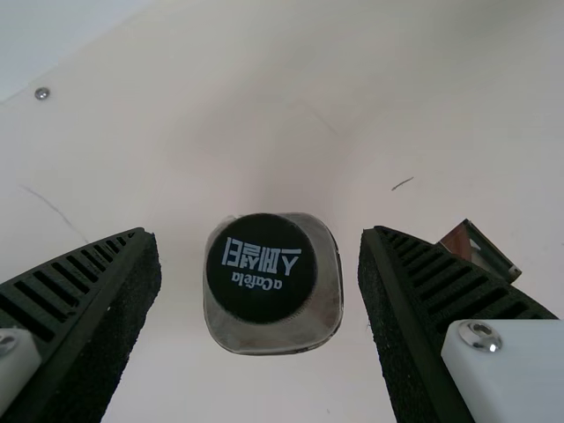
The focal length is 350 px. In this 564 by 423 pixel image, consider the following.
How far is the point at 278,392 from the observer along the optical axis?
25.6 cm

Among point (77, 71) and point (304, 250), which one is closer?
point (304, 250)

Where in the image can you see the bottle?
[329,304]

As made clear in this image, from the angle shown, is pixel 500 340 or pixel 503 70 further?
pixel 503 70

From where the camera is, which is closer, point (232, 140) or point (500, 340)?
point (500, 340)

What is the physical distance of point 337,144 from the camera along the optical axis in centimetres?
31.2

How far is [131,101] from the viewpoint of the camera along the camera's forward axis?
1.097ft

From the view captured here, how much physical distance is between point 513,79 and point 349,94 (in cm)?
15.7

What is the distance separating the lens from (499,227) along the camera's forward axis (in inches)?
11.19

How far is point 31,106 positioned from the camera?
0.337 meters

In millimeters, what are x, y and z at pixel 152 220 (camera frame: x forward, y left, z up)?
(299, 113, -13)

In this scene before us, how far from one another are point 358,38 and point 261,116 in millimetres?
131

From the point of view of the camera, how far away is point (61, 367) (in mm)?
65

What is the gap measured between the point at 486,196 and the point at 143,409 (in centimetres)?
32.5

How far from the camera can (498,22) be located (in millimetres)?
344

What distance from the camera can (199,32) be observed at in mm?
355

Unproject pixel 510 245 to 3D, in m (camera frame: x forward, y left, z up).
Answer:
(0.280, -0.188, -0.032)

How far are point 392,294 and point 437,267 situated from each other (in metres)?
0.017
